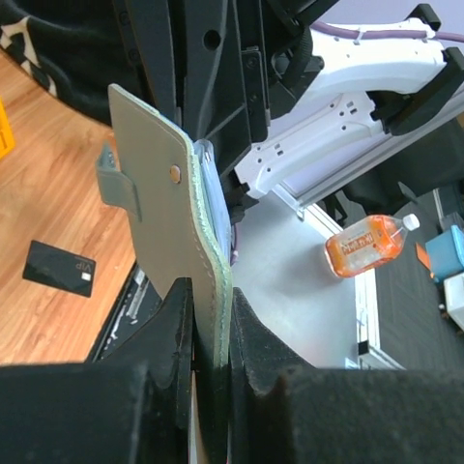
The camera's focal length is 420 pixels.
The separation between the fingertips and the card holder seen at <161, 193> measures 3.8 centimeters.
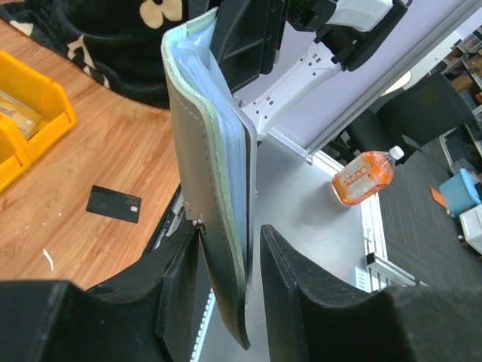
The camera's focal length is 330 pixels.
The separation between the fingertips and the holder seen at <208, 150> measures 6.5 centimeters.
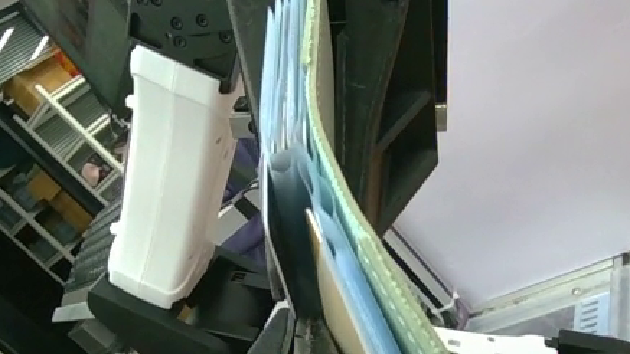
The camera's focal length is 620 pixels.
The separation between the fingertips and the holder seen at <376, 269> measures 6.0 centimeters.
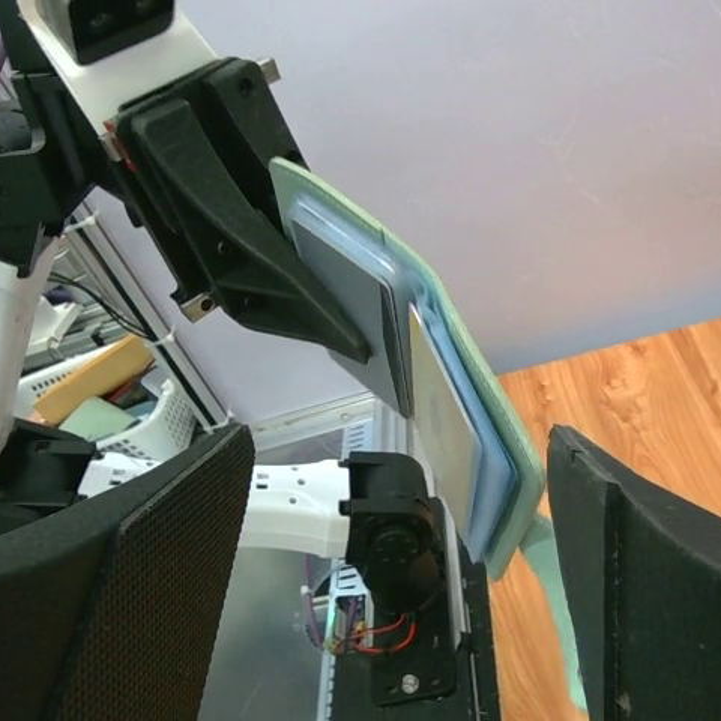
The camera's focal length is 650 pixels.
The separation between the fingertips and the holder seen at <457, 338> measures 5.2 centimeters.
